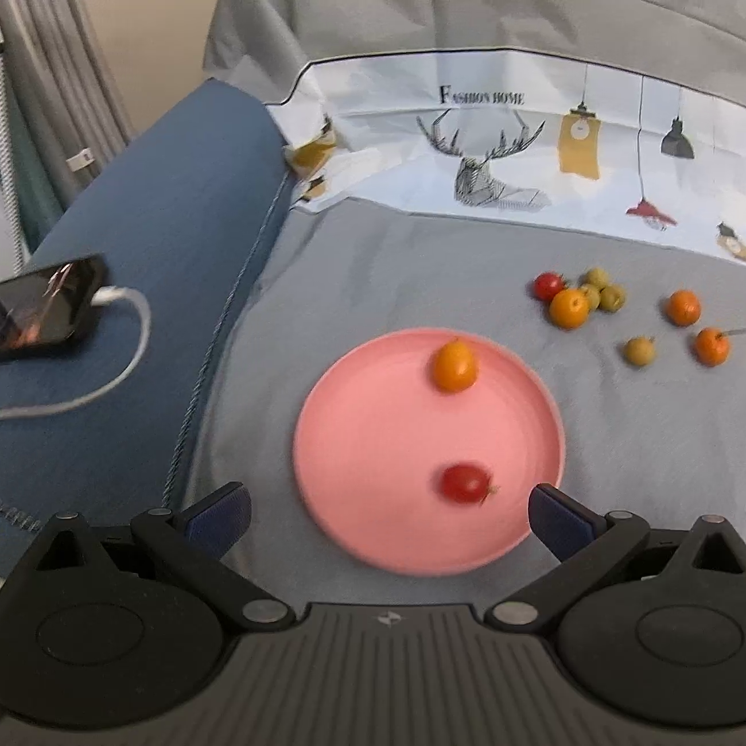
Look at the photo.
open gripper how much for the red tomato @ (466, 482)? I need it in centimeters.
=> 3.4cm
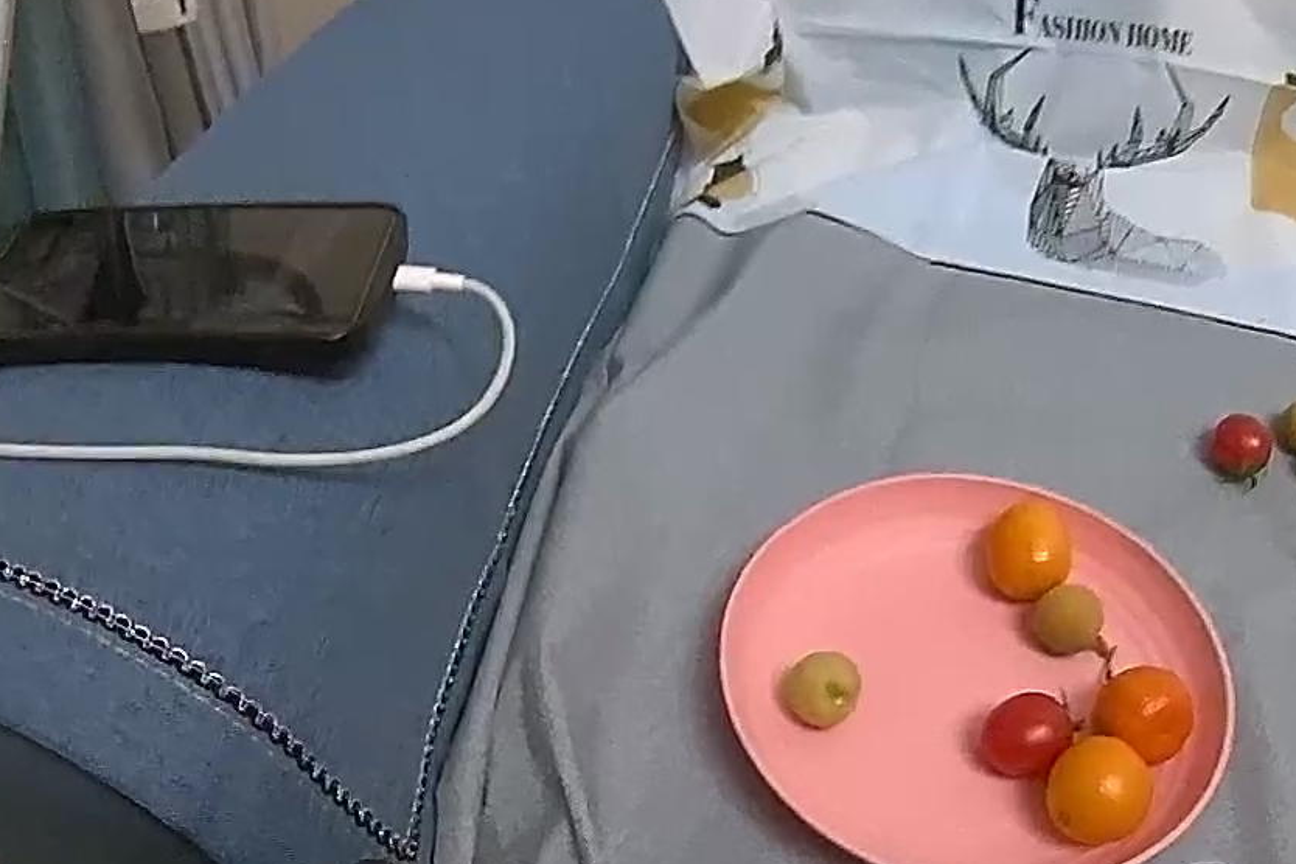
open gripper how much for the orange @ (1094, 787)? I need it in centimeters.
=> 3.8cm
